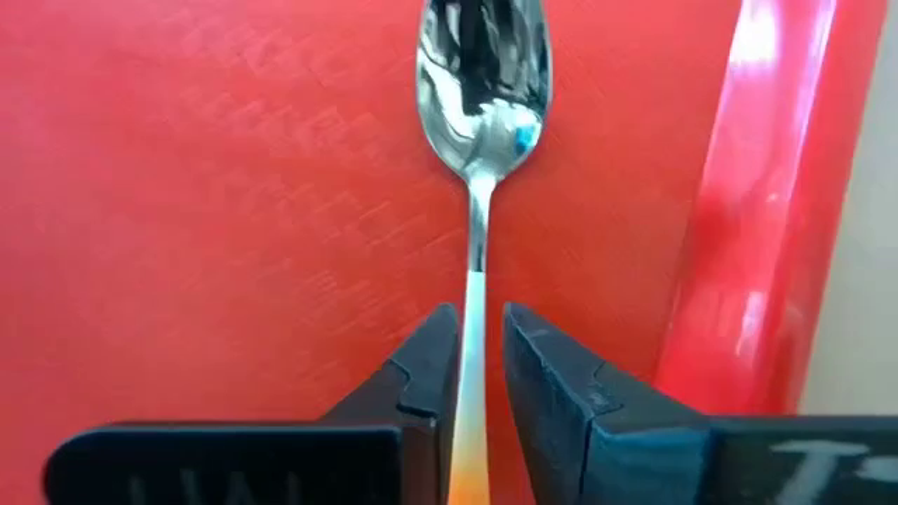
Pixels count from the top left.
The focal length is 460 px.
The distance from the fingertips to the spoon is 6.7 centimetres.
